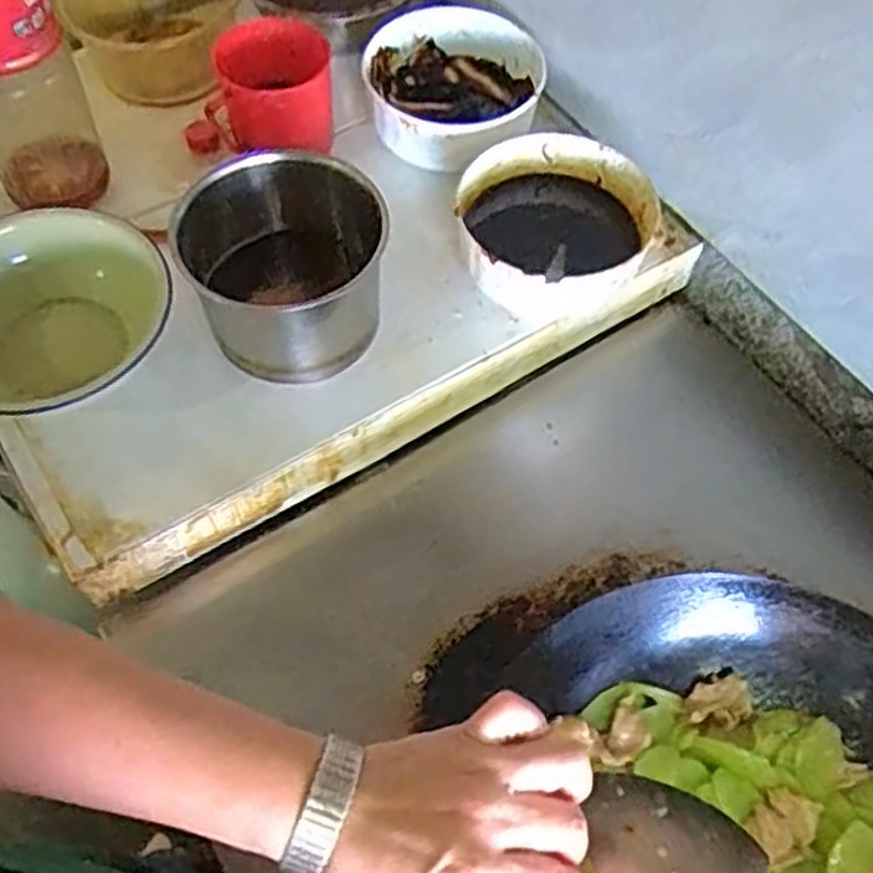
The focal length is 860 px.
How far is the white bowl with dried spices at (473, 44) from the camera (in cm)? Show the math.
Opposite edges: (361, 77), (546, 77)
Actual size ≈ 17.8 cm
Apparent size = 546 - 361 = 185 px
Distance = focal length * actual size / apparent size = 860 * 17.8 / 185 = 82.7 cm
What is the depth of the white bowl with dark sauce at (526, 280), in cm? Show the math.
Opposite edges: (459, 227), (663, 227)
Actual size ≈ 18.0 cm
Apparent size = 663 - 459 = 204 px
Distance = focal length * actual size / apparent size = 860 * 18.0 / 204 = 75.9 cm
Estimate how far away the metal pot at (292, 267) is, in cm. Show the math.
Opposite edges: (282, 151), (282, 384)
Actual size ≈ 19.0 cm
Apparent size = 384 - 151 = 233 px
Distance = focal length * actual size / apparent size = 860 * 19.0 / 233 = 70.1 cm
